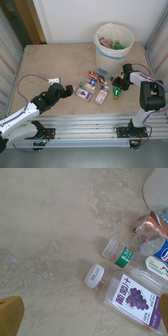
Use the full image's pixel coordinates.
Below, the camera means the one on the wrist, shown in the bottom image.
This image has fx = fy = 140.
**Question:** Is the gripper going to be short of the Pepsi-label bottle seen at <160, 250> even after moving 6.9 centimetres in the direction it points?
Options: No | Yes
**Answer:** Yes

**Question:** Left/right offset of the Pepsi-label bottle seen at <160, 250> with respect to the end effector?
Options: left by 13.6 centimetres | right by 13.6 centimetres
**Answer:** right by 13.6 centimetres

